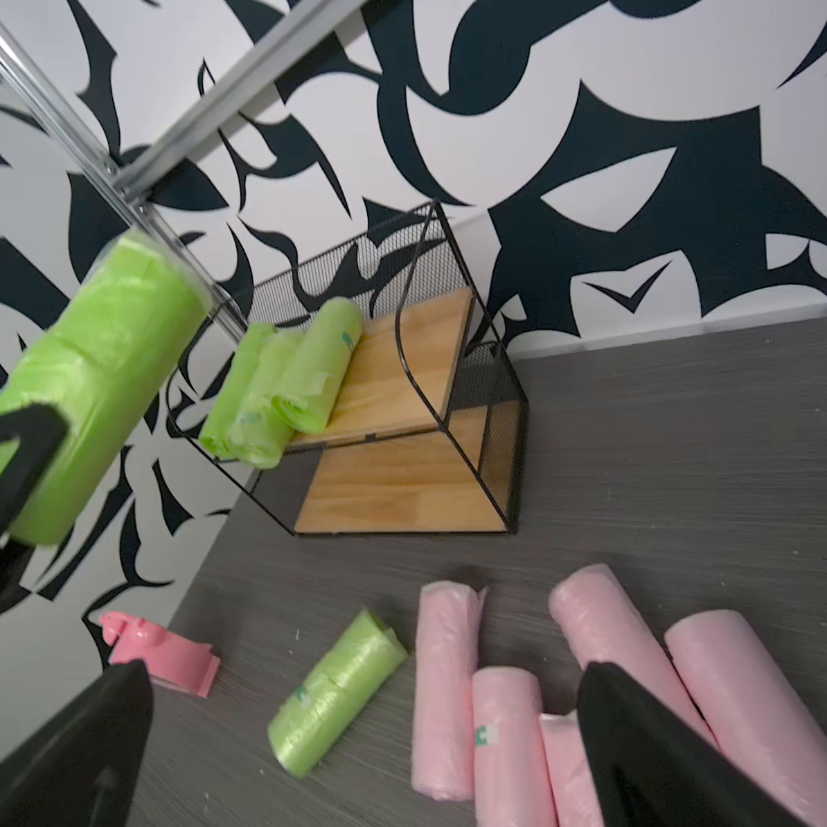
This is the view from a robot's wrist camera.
If you walked around to the far side and faced the camera, would the labelled pink roll at pixel (514, 801) be on your right or left relative to the lime-green roll at pixel (311, 382)?
left
In a camera frame with z pointing forward, is the z-offset from the labelled pink roll at pixel (514, 801) to the outermost green roll at pixel (224, 413) positive or negative?
positive
Working left-to-right across the frame, which of the outermost green roll at pixel (224, 413) and the labelled pink roll at pixel (514, 801) gets handled last, the outermost green roll at pixel (224, 413) or the labelled pink roll at pixel (514, 801)?
the labelled pink roll
Which of the lime-green roll at pixel (311, 382) or the labelled pink roll at pixel (514, 801) survives longer if the picture is cropped upward from its bottom?
the lime-green roll
In 'the outermost green roll at pixel (224, 413) is ___ the camera than the labelled pink roll at pixel (514, 801)', which phrase, farther from or closer to, would make the sentence wrong?
closer to
The outermost green roll at pixel (224, 413) sits toward which compass direction, west or east, if this photo was taken with the camera level and looking north?
west
